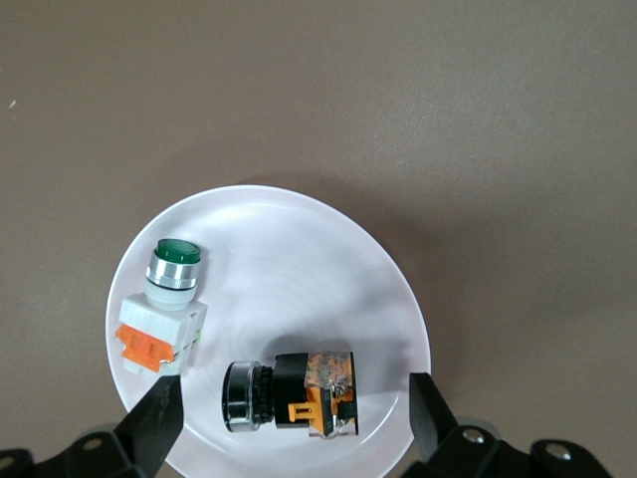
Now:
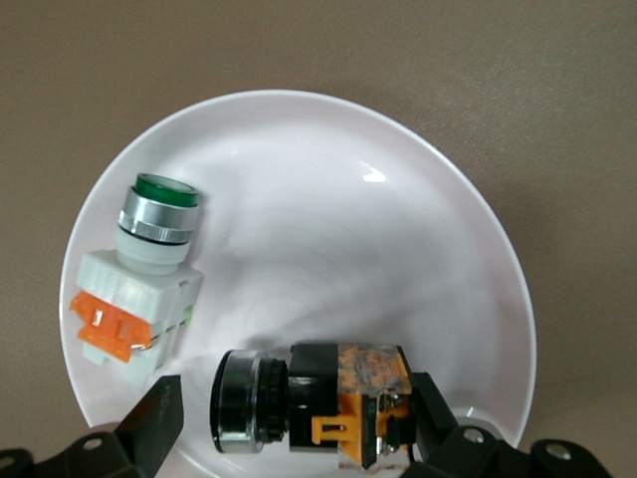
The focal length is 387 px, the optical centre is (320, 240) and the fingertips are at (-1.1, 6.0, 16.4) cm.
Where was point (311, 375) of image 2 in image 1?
[289, 376]
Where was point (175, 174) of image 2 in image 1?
[184, 235]
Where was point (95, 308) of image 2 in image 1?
[133, 336]
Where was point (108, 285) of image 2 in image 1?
[142, 320]
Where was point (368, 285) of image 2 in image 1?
[324, 311]
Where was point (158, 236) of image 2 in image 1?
[174, 285]
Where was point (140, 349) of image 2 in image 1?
[166, 362]
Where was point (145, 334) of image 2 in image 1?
[169, 352]
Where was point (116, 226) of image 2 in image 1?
[145, 277]
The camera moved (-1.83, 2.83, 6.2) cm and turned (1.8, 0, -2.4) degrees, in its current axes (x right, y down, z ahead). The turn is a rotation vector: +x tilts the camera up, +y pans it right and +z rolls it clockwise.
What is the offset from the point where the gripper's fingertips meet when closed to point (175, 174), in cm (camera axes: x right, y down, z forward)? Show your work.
Same point in image 1: (184, 235)
Lens distortion: small
Corrected for the turn = (184, 235) rotated by (-1.8, 0, 2.4) degrees = (184, 241)
Disparity in y = 241 - 174 = 67 px
Pixels from centre = 241 - 240 = 1 px
Depth = (focal length · move down - pixels from centre · move ahead) / disparity = (387 · 2.83 - 1 · 6.2) / 67 = (1095.21 - 6.2) / 67 = 1089.01 / 67 = 16.3 cm
Right of the camera = (x - centre x) · depth / focal length = (175 - 320) · 16.3 / 387 = -6.1 cm
Down from the camera = (y - centre y) · depth / focal length = (174 - 240) · 16.3 / 387 = -2.8 cm
From the fingertips = (right, down, depth) - fingertips = (-6.1, -2.8, 16.3) - (-1.1, 6.0, 16.4) = (-5.0, -8.8, -0.1) cm
Would the fingertips close on that exact spot? no
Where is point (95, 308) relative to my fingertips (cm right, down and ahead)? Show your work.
Same point in image 1: (133, 336)
Lens distortion: small
Corrected for the turn = (133, 336) rotated by (-1.8, 0, 2.4) degrees = (127, 341)
Disparity in y = 341 - 308 = 33 px
Pixels from centre = 341 - 240 = 101 px
Depth = (focal length · move down - pixels from centre · move ahead) / disparity = (387 · 2.83 - 101 · 6.2) / 33 = (1095.21 - 626.2) / 33 = 469.01 / 33 = 14.2 cm
Right of the camera = (x - centre x) · depth / focal length = (95 - 320) · 14.2 / 387 = -8.3 cm
Down from the camera = (y - centre y) · depth / focal length = (308 - 240) · 14.2 / 387 = 2.5 cm
From the fingertips = (right, down, depth) - fingertips = (-8.3, 2.5, 14.2) - (-1.1, 6.0, 16.4) = (-7.2, -3.5, -2.2) cm
Would the fingertips close on that exact spot? no
